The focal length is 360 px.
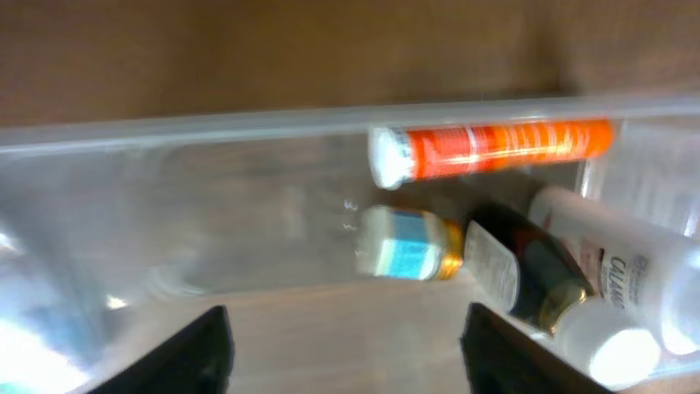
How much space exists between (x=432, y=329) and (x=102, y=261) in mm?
225

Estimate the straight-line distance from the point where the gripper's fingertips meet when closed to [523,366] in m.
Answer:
0.045

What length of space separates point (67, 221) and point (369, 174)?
0.177 m

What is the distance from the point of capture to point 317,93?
0.201 meters

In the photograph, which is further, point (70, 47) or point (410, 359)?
point (410, 359)

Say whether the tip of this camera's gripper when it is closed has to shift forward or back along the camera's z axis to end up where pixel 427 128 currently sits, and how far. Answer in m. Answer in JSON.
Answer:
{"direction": "forward", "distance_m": 0.096}

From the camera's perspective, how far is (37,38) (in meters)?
0.173

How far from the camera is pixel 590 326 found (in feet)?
0.483

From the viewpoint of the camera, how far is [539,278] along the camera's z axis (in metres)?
0.173

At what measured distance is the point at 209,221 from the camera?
0.701 feet

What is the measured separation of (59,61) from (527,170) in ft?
0.905

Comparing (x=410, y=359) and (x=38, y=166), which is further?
(x=410, y=359)

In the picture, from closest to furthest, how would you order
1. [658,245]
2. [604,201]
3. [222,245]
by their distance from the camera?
[658,245]
[222,245]
[604,201]

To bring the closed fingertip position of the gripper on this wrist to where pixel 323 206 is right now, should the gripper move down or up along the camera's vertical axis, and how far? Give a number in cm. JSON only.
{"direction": "up", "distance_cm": 2.8}

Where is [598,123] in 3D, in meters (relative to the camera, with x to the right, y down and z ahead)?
(0.141, -0.043, 0.201)

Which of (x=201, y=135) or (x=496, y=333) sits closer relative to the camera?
(x=496, y=333)

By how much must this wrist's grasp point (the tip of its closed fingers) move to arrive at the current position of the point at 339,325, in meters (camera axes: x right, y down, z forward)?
(-0.008, 0.057, 0.156)

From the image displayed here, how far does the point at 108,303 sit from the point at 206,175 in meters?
0.105

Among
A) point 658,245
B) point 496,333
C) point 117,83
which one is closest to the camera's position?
point 496,333

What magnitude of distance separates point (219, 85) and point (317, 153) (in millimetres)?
65

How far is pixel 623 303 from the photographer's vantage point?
18.0 centimetres

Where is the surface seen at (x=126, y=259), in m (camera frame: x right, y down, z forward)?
(-0.136, 0.038, 0.213)

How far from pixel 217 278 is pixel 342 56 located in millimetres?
156

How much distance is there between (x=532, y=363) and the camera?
6.3 centimetres

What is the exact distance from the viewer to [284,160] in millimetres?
209

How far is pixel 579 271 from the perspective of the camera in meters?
0.171

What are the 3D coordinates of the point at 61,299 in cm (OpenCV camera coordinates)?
(-17.7, 6.2, 21.4)
